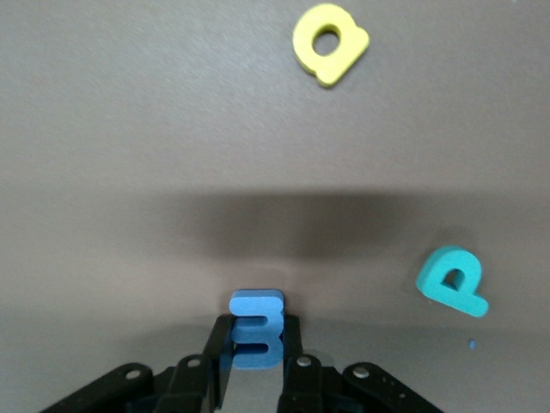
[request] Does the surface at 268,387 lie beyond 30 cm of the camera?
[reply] no
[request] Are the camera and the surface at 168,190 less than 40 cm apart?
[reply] yes
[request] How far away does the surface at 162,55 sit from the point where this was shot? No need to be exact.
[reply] 13 cm
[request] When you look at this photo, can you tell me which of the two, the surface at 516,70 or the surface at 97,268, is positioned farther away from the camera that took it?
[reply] the surface at 97,268
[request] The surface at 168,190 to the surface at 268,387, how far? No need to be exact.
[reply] 11 cm
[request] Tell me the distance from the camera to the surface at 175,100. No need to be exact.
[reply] 14 cm
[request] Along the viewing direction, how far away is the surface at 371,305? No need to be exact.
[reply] 15 cm
